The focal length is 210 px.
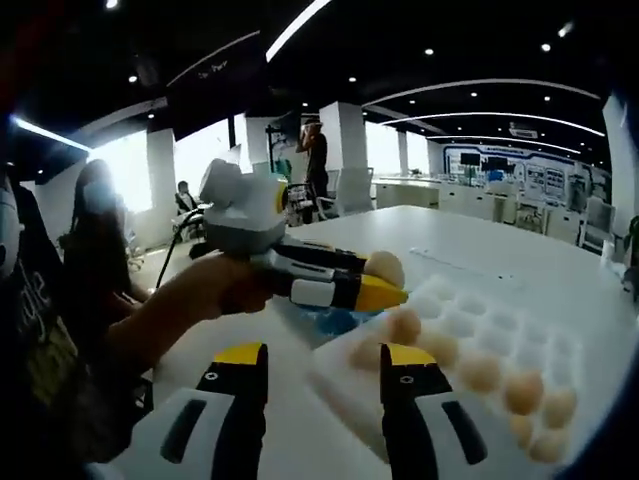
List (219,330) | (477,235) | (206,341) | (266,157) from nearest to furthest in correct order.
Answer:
(206,341)
(219,330)
(477,235)
(266,157)

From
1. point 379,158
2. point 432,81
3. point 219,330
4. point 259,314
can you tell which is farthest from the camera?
point 379,158

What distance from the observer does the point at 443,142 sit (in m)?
5.526

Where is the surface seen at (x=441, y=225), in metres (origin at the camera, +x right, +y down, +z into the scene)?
(0.455, -0.058, 0.694)

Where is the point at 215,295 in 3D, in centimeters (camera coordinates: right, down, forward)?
(-9.8, 5.1, 17.7)

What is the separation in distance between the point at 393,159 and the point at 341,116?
2375mm

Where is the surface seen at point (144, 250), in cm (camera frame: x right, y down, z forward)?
(-376.5, 18.2, 337.5)

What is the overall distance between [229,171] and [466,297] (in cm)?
32.0

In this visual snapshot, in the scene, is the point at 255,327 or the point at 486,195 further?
the point at 486,195

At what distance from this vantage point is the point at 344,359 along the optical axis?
173 mm

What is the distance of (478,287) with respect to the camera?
30.0 cm

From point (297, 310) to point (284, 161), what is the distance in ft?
5.876

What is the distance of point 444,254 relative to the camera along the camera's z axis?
456 millimetres

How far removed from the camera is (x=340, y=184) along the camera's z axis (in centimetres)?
208.6

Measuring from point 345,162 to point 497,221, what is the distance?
125.39 inches

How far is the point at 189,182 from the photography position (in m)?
3.774

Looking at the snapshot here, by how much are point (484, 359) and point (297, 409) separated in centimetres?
17.7

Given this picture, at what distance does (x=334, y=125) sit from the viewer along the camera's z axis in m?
4.110

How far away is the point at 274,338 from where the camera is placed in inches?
9.97

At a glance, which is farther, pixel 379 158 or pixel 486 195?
pixel 379 158

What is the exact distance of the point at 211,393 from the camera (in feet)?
0.181

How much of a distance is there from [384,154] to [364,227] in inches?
218.63

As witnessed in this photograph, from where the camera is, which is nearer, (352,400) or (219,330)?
(352,400)
